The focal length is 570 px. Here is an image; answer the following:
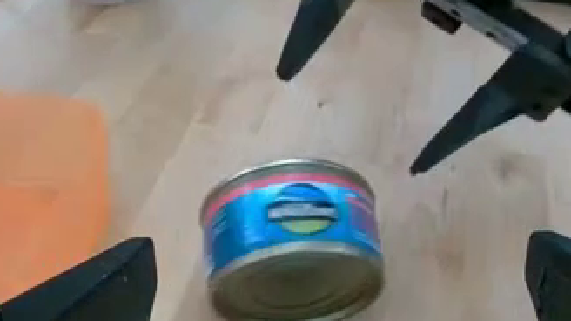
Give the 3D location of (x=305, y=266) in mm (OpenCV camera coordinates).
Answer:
(8, 44, 237)

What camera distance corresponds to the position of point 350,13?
0.484 m

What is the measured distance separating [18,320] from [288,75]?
8.65 inches

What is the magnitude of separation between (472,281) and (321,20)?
15.9 centimetres

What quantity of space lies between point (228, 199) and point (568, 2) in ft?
1.300

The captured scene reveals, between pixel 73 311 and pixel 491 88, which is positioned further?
pixel 491 88

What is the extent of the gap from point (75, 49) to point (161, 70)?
7.7 centimetres

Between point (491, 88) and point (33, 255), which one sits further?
point (33, 255)

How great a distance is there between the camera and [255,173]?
24.9cm

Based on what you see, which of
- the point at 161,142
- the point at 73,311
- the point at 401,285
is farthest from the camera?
the point at 161,142

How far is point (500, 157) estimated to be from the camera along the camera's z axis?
36.5cm

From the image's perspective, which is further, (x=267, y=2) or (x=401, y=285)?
(x=267, y=2)

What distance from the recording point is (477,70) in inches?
16.91

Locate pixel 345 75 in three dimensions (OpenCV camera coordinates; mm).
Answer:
(45, -64, 424)

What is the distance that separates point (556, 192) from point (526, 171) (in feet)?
0.072

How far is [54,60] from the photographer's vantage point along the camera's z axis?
436 millimetres

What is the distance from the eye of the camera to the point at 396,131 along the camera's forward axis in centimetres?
38.1

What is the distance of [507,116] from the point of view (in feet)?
0.830

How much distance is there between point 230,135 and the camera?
14.94 inches

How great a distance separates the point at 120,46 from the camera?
0.450 meters

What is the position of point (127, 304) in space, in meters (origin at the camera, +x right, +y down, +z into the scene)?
(-0.026, 0.023, 0.092)

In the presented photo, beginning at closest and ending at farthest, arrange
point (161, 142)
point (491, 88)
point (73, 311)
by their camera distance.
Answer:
point (73, 311), point (491, 88), point (161, 142)
